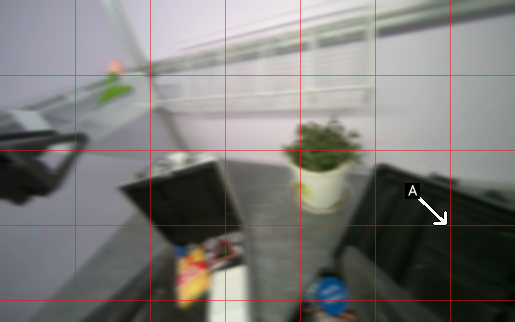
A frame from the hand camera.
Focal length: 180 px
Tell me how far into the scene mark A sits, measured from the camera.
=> Roughly 303 mm from the viewpoint.
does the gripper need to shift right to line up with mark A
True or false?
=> True.
